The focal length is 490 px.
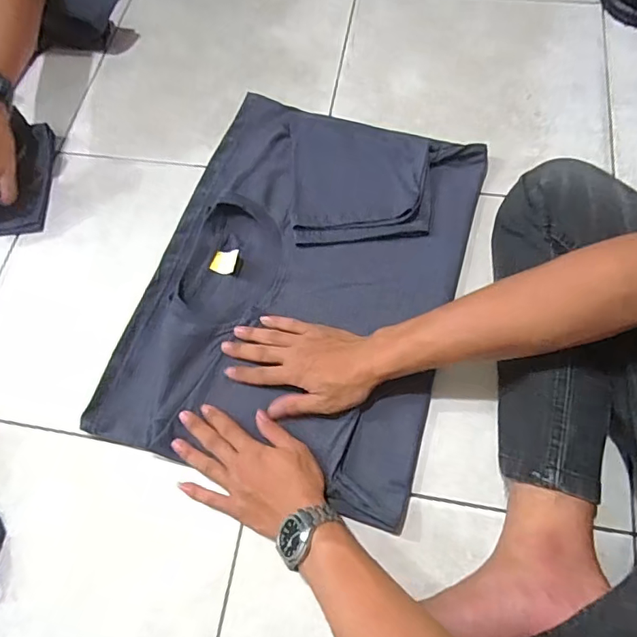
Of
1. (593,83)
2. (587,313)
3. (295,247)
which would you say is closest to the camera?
(587,313)

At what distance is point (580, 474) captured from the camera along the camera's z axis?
0.46 metres

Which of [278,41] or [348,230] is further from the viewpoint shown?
[278,41]

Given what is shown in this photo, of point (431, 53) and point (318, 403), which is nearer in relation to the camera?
point (318, 403)

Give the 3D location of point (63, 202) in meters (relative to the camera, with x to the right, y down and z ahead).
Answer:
(-0.355, -0.162, 0.689)

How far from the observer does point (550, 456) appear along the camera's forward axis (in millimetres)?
469

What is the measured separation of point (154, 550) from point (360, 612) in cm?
26.3

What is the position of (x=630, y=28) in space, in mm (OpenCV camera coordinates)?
(474, -441, 751)

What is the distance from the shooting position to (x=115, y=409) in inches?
21.70

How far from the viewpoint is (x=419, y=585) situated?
0.49m

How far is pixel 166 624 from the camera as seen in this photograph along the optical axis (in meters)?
0.50

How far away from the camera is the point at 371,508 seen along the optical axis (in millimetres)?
518

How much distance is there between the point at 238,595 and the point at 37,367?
359 millimetres

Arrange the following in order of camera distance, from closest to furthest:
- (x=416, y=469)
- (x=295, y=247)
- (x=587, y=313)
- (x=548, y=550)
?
(x=587, y=313) < (x=548, y=550) < (x=416, y=469) < (x=295, y=247)

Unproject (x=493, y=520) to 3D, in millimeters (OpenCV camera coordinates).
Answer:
(182, 210, 516)

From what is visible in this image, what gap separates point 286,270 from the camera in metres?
0.62

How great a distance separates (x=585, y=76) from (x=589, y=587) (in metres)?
0.69

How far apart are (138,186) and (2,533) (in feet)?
1.48

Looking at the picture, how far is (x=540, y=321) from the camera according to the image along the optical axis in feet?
1.41

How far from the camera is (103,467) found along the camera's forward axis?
1.817 ft

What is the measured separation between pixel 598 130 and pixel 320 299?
1.539 feet

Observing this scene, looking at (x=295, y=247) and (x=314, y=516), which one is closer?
(x=314, y=516)

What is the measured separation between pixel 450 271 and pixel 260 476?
1.088 ft
